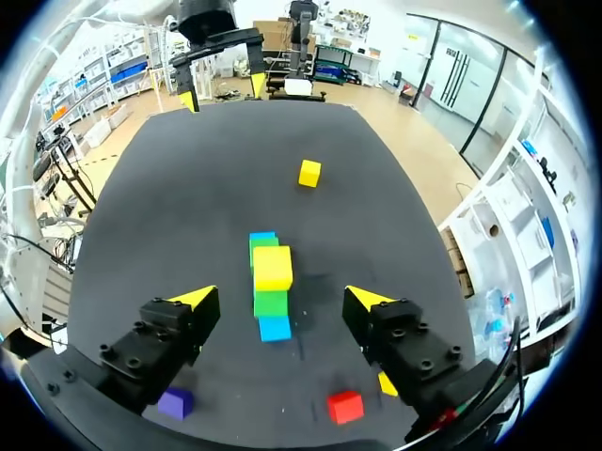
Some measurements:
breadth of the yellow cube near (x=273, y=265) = 3 centimeters.
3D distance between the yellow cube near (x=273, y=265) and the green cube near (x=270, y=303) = 4 centimeters.
